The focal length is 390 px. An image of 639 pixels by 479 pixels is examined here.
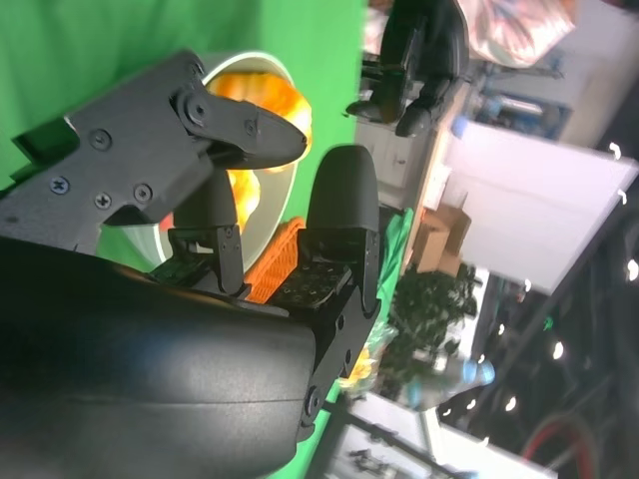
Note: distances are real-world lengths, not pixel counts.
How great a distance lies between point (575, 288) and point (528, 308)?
638mm

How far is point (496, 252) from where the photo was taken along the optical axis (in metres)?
2.66

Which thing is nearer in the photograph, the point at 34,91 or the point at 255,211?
the point at 34,91

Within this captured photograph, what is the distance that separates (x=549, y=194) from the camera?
2.29 m

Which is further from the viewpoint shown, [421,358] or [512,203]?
[512,203]

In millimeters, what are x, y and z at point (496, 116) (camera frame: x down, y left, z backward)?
(-811, -1142, -2554)

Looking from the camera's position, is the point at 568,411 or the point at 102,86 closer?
the point at 102,86

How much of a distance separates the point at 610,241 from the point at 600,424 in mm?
1945

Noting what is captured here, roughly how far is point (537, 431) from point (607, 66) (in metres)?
4.09

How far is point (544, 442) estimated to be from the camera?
14.271 feet

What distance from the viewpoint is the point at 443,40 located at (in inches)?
14.71

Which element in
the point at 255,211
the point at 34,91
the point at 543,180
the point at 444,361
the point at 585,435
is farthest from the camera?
the point at 585,435

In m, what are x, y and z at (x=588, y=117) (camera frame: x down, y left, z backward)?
(-1.317, -2.863, -4.159)

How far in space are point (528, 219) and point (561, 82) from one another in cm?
248.8

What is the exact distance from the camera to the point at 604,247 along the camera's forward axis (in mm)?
4375

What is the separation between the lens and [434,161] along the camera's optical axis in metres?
2.08

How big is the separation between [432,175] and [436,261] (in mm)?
645

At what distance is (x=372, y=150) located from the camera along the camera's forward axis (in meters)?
2.21

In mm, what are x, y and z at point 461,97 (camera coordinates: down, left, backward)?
(-793, -770, -2164)

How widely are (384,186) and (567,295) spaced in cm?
387.2

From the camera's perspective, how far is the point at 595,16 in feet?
11.36

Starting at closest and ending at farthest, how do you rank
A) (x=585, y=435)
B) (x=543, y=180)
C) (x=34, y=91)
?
(x=34, y=91) < (x=543, y=180) < (x=585, y=435)

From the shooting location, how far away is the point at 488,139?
2.23m
